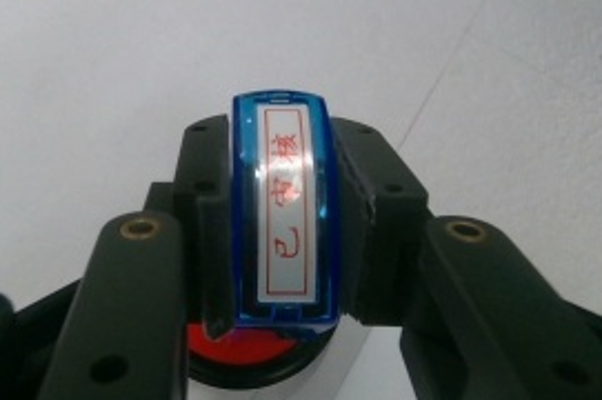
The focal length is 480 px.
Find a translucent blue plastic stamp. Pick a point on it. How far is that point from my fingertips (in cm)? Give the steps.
Where the fingertips would meet: at (265, 183), depth ≈ 10.8 cm
Translucent blue plastic stamp: at (285, 198), depth ≈ 8.6 cm
Ahead = object depth − fingertip depth = 8.6 − 10.8 = -2.2 cm
Right of the fingertips ≈ 0.3 cm
Down from the fingertips ≈ 0.4 cm
Straight-line distance = √(ahead² + right² + down²) = √((-2.2)² + 0.3² + 0.4²) = 2.3 cm
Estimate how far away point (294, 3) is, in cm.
21.0
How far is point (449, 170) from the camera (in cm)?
18.7
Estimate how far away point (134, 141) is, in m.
0.181
